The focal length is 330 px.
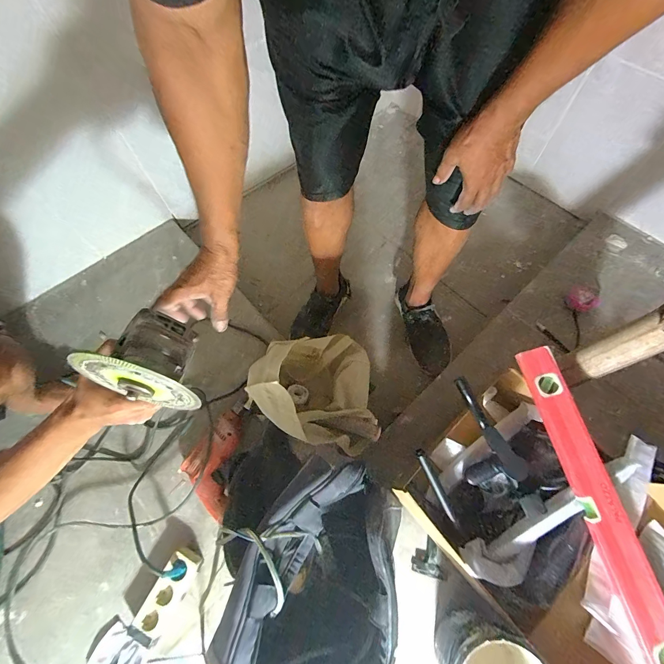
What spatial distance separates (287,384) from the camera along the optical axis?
0.812m

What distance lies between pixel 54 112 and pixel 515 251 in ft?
4.257

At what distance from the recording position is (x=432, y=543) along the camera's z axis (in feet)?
2.294

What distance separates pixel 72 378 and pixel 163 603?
0.540 meters

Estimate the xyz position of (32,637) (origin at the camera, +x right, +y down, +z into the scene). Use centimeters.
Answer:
(-60.0, 61.3, 66.9)

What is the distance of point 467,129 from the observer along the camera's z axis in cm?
48.9

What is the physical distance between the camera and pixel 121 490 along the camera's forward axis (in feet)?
2.518

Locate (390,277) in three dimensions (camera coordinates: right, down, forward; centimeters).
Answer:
(19.0, -17.7, 108.6)

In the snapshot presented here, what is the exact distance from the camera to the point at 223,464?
73.5 centimetres

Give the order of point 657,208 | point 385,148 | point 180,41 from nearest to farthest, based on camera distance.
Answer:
point 180,41 → point 657,208 → point 385,148

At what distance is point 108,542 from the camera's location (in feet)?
2.396

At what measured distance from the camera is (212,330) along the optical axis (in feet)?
2.931

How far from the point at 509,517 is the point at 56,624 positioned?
92.8 centimetres

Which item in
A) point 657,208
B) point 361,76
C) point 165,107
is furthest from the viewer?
point 657,208

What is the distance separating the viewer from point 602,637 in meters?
0.566

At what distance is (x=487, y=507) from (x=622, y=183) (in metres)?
1.022

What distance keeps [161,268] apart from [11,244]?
1.101 ft

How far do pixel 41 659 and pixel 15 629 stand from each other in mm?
87

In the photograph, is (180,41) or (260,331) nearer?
(180,41)

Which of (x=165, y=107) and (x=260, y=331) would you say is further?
(x=260, y=331)

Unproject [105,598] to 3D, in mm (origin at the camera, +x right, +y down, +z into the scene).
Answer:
(-469, 551, 690)

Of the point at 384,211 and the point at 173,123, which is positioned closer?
the point at 173,123

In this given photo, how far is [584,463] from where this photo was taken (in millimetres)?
612
